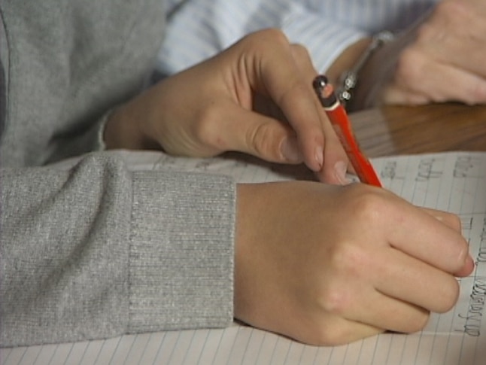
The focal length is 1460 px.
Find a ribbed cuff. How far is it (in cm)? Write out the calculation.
Pixel: (181, 251)
Opposite edges: (178, 328), (184, 173)
Span in pixels = √((184 - 178)² + (328 - 173)²) = 155 px
Real span ≈ 7.5 cm
Depth = focal length · real span / span in pixels = 1460 · 7.5 / 155 = 70.6 cm
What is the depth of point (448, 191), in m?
0.781
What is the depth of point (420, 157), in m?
0.822
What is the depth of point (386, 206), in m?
0.682
